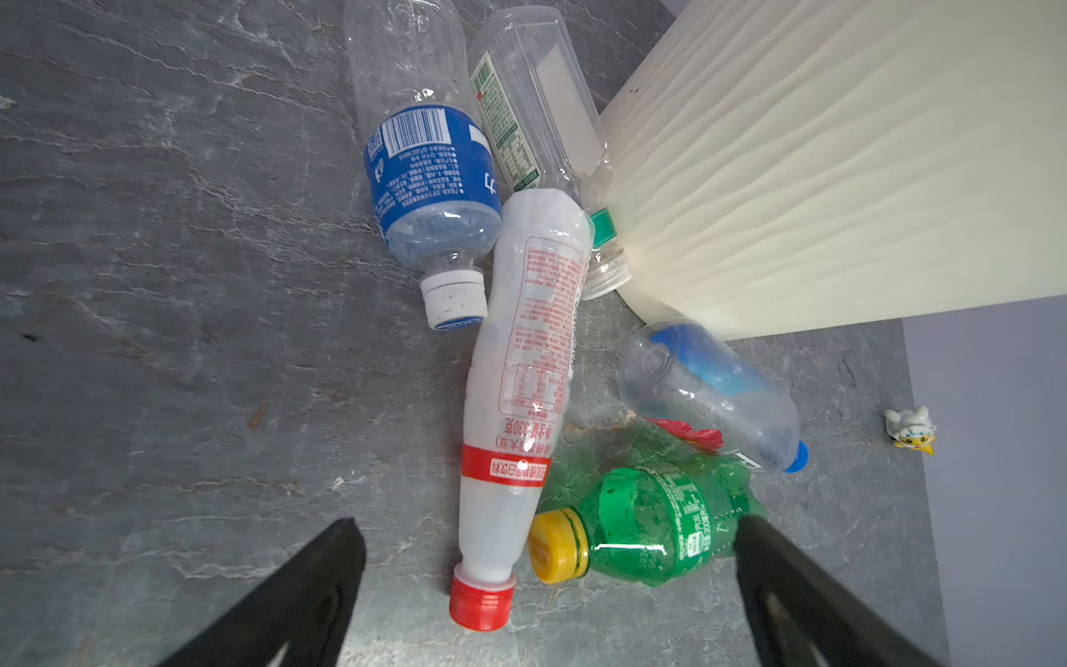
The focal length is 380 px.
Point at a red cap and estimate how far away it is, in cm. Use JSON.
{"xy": [479, 610], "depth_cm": 17.3}
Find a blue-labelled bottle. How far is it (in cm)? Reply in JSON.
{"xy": [428, 160], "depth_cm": 16.7}
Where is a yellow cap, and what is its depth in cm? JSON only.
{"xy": [557, 531], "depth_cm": 18.6}
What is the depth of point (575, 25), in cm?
33.8
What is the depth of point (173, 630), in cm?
14.2
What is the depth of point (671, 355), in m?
0.24
